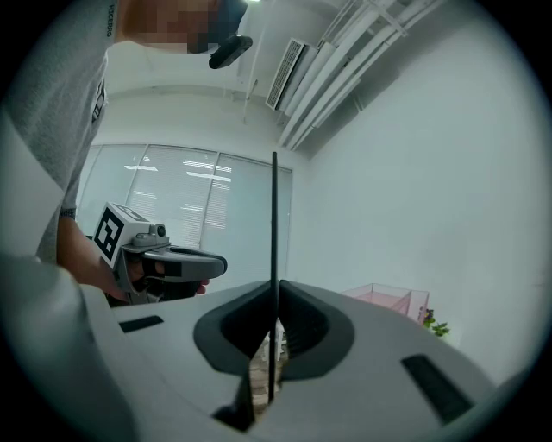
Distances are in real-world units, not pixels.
So how far is the spot at pixel x=264, y=224 from the spot at pixel x=238, y=162? -> ~87 cm
Please tell me whether the spot at pixel x=243, y=141 or the spot at pixel x=390, y=219 is farther from the camera. -> the spot at pixel x=243, y=141
Tell me if the spot at pixel x=248, y=200 is nearer to the camera than 200 cm. -> yes
Find the depth of the spot at pixel x=225, y=208. -> ~145 cm
